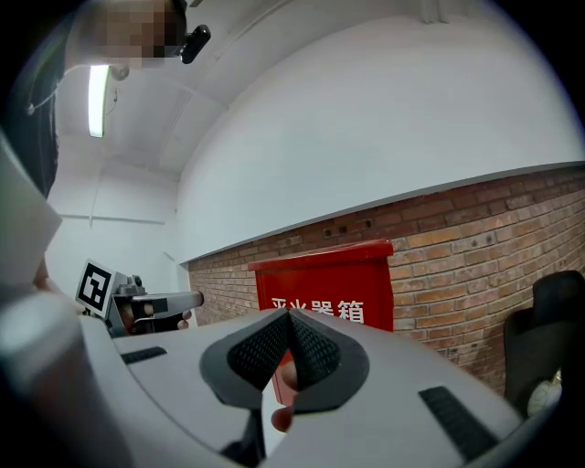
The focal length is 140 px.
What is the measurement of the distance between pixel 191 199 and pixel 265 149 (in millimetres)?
1337

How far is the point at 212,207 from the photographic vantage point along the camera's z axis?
111.0 cm

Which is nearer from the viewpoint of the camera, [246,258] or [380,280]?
[380,280]

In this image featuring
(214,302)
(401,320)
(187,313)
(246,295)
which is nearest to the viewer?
(187,313)

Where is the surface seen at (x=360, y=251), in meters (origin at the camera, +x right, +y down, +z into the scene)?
(0.113, 0.026, 0.217)

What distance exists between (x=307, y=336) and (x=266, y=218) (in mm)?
678

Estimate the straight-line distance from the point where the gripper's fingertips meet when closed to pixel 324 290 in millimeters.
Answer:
173

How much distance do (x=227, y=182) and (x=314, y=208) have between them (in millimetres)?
806

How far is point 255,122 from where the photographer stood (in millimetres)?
856

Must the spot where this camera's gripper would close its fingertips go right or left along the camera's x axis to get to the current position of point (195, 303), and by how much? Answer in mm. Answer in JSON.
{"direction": "left", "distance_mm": 131}

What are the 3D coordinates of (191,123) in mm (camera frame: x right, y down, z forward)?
(-1310, -1454, 1253)

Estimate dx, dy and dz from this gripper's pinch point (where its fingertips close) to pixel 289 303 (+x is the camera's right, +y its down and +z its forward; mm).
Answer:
(-1, 106, 197)

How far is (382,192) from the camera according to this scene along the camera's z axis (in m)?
0.423

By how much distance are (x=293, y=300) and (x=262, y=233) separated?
0.495 m

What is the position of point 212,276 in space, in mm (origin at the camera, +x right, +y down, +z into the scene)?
(-865, 437, 1340)

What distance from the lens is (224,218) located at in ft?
3.206

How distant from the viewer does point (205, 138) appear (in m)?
1.490

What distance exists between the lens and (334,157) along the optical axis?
0.526 metres

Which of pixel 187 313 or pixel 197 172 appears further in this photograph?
pixel 197 172

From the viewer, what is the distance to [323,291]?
10.14 inches

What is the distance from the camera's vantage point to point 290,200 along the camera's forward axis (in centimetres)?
64.3

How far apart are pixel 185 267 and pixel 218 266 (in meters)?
1.182

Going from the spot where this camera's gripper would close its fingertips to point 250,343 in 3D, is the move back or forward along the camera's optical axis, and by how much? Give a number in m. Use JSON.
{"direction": "back", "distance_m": 0.039}

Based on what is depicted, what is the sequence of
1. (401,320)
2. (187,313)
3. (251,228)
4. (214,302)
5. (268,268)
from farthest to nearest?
(214,302) → (251,228) → (401,320) → (268,268) → (187,313)

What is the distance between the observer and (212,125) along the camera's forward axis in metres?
1.391

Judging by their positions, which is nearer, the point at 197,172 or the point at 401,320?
the point at 401,320

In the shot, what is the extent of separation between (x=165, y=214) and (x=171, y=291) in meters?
1.248
